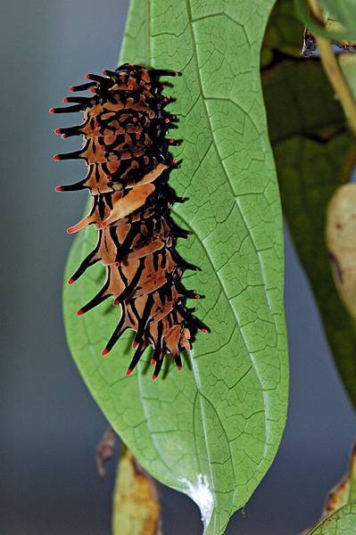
The distance between the lens and the orange-brown caterpillar segment near <133, 208> is twenty centimetres.
